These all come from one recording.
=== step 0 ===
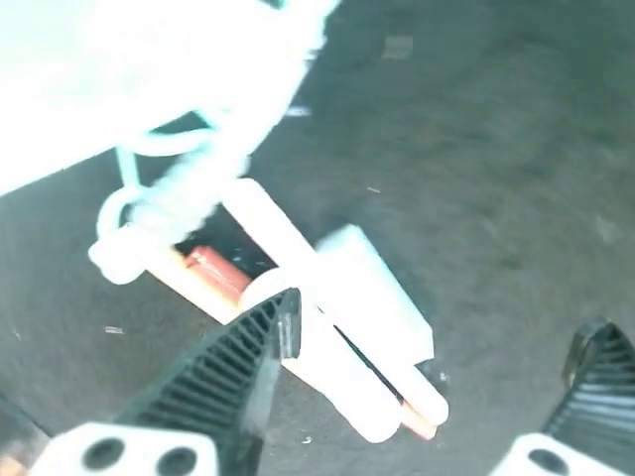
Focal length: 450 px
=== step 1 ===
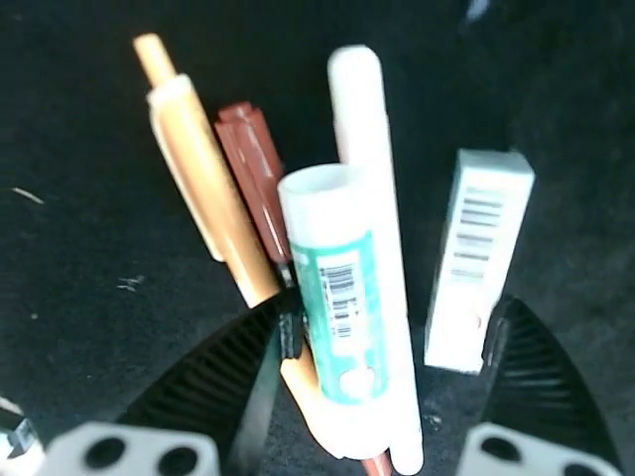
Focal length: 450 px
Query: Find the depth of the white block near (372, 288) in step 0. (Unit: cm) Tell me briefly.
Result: Close to 16.5 centimeters.
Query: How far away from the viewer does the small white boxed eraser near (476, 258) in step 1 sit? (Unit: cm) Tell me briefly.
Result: Around 11.7 centimeters.
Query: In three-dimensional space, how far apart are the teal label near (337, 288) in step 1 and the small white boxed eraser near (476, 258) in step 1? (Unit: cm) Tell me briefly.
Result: They're about 3.8 centimeters apart.
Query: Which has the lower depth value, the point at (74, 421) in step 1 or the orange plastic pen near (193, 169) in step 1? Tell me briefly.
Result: The orange plastic pen near (193, 169) in step 1.
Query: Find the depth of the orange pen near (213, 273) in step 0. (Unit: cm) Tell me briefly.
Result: 16.8 centimeters, roughly.
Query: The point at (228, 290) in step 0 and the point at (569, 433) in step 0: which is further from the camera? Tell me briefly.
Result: The point at (228, 290) in step 0 is more distant.
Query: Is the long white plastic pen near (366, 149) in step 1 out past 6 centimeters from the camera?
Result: yes
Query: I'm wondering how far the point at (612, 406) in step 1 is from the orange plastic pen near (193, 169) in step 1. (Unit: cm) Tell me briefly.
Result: About 15.9 centimeters, straight-line.
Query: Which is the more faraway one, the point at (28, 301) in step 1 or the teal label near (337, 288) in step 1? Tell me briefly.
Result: The farther one is the point at (28, 301) in step 1.
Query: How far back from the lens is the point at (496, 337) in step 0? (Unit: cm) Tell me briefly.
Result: I'd estimate 18.7 centimeters.
